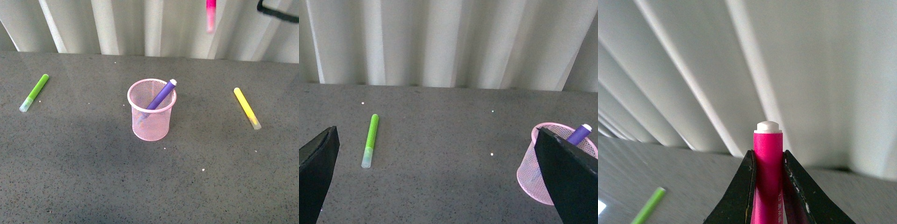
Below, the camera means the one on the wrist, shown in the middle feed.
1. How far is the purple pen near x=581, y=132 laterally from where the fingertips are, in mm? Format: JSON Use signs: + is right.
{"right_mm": 219}
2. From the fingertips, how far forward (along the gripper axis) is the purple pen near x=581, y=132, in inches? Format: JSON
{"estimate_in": 6.8}
